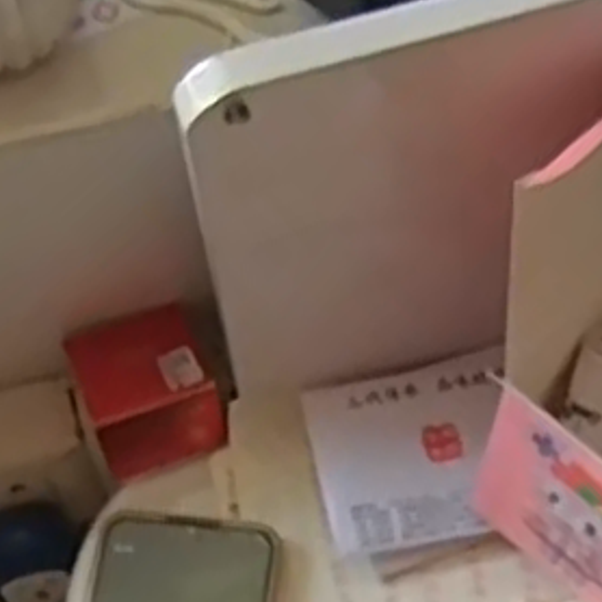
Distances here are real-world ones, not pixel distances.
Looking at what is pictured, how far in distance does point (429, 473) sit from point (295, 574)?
0.234 ft

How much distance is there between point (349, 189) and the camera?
0.596m

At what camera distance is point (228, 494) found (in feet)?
1.825

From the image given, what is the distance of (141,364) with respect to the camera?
552mm

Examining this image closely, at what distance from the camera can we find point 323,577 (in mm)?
533

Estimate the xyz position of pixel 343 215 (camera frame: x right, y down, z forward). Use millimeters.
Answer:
(20, -39, 596)

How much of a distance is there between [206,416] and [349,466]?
67mm

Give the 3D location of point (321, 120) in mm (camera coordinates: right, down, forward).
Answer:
(10, -81, 596)

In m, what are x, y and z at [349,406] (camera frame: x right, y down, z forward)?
(0.021, 0.046, 0.553)

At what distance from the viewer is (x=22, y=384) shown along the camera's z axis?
59.5cm

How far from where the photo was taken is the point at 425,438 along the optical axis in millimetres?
546

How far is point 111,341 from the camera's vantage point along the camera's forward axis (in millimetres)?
564

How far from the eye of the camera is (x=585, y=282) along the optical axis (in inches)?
19.98
